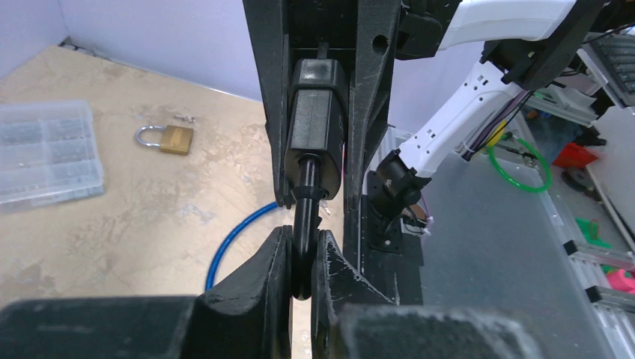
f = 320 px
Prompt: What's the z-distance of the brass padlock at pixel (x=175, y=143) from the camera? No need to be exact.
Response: About 62 cm.

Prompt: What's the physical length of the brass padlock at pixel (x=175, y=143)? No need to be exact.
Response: Roughly 11 cm.

